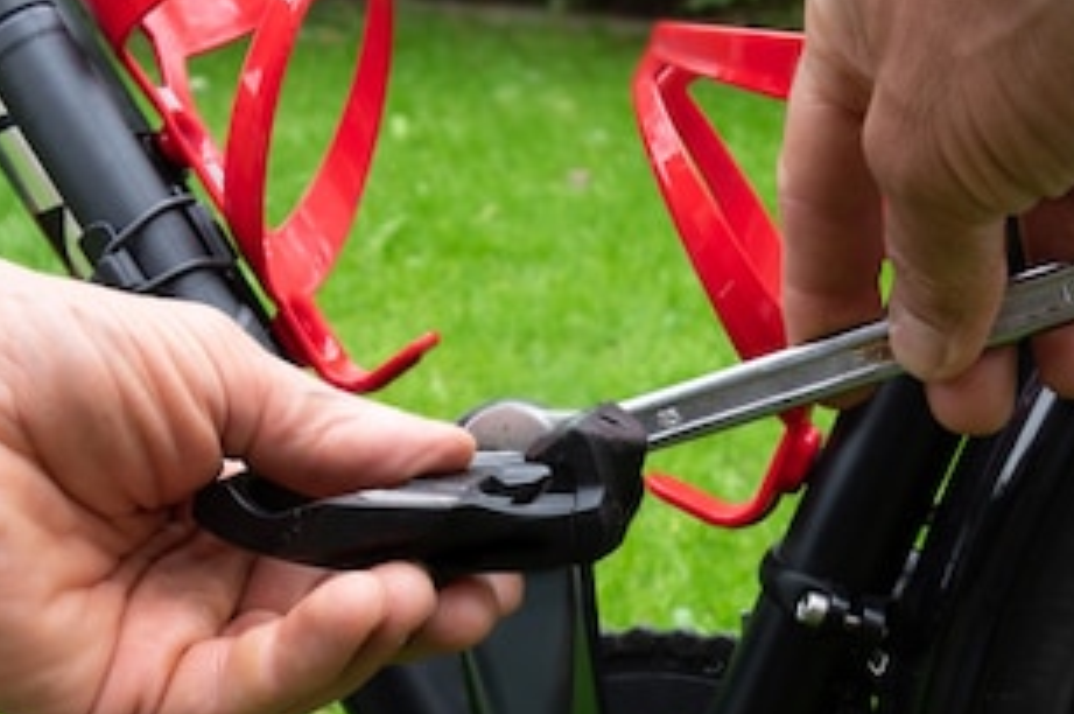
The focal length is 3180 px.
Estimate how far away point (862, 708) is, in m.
0.916
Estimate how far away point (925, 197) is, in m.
0.755
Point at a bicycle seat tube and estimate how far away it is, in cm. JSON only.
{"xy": [788, 670], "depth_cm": 88.6}
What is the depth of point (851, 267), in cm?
84.8
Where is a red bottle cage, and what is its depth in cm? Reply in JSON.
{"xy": [722, 225], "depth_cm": 87.1}
